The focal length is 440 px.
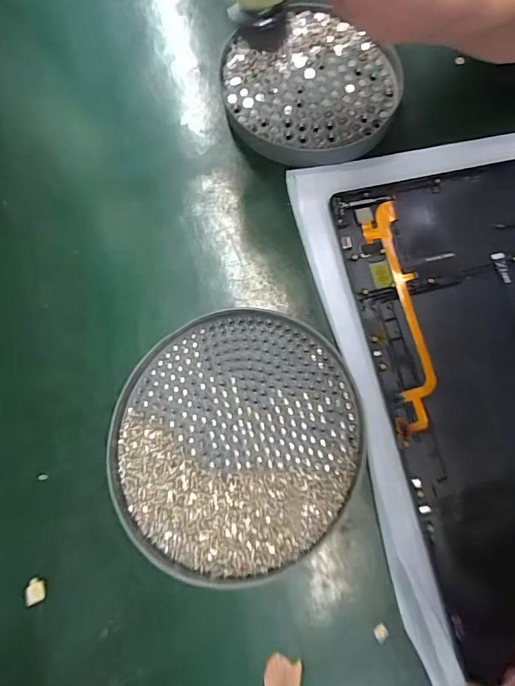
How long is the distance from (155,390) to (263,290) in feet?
0.237

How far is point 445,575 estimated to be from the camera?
0.715 feet

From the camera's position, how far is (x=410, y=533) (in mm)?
222

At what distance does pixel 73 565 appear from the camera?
0.233 meters

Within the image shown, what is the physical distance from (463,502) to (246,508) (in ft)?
0.337

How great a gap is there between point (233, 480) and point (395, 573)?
83mm

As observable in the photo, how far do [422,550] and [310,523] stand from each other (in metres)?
0.054

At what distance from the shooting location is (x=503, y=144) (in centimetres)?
24.7

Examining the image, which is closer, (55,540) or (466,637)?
(466,637)

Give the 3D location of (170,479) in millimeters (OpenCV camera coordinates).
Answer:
(-36, 55, 226)

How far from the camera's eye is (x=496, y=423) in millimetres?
227

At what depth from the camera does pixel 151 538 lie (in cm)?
22.2

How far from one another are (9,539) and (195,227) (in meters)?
0.166

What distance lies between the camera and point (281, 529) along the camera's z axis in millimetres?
217

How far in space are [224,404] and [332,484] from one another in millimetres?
62

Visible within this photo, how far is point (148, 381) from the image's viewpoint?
9.27 inches

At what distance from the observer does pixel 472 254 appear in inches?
9.41

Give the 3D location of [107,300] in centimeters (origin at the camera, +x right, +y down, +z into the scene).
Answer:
(-7.8, -2.8, 25.1)

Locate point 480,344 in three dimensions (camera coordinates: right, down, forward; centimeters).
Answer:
(12.3, -0.2, 23.3)

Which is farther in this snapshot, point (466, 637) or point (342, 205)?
point (342, 205)
